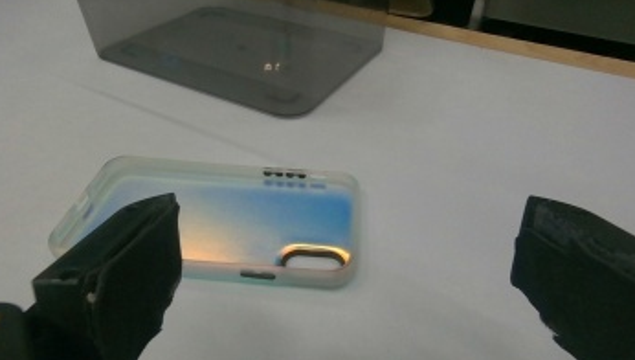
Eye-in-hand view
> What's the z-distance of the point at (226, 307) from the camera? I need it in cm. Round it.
around 17 centimetres
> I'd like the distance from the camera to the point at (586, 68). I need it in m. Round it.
around 0.36 metres
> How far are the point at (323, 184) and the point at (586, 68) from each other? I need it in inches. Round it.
around 11 inches
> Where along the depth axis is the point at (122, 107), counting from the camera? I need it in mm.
around 294 millimetres
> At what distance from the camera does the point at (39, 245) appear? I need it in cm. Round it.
around 19 centimetres
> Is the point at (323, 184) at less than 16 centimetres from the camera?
no
